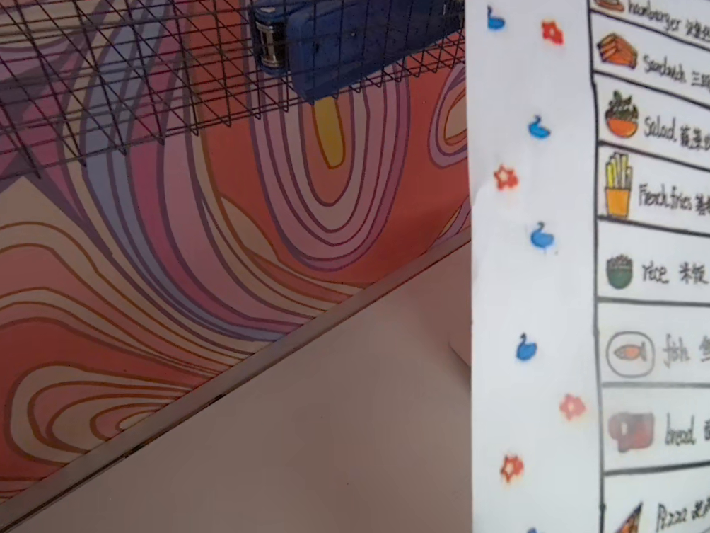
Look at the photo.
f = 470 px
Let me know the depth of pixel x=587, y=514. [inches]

4.0 in

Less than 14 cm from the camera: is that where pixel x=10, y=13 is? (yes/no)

No

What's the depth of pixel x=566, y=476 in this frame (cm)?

10.2 cm

